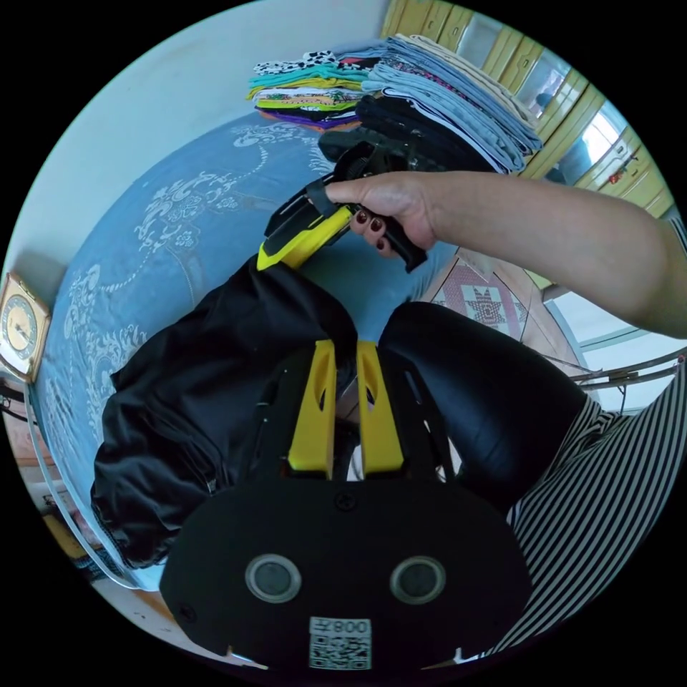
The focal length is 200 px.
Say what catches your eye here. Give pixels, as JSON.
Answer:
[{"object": "clock", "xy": [21, 329]}, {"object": "blue patterned bedspread", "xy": [179, 215]}, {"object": "black pants", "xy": [200, 401]}]

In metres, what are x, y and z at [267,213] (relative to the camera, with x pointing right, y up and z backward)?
(-0.200, 0.345, -0.420)

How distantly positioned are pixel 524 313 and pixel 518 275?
41.7 cm

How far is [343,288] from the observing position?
14.88 inches

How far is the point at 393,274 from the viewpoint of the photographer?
0.400 metres

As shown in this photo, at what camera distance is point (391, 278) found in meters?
0.398

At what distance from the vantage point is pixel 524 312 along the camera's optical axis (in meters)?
1.413

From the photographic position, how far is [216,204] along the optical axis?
418 millimetres

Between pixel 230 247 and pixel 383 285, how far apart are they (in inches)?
14.47

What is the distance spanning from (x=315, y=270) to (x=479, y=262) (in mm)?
1618

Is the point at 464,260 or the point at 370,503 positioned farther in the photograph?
the point at 464,260

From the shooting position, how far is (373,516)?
0.044 meters

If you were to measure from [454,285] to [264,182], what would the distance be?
1359 mm

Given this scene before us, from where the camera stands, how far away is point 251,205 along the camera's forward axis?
42.3cm

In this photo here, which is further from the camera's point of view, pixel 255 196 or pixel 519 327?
pixel 519 327

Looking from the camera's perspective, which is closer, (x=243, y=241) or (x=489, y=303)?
(x=243, y=241)

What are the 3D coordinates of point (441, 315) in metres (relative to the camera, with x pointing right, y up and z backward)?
(0.181, 0.066, -0.353)

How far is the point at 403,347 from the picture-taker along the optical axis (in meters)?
0.348
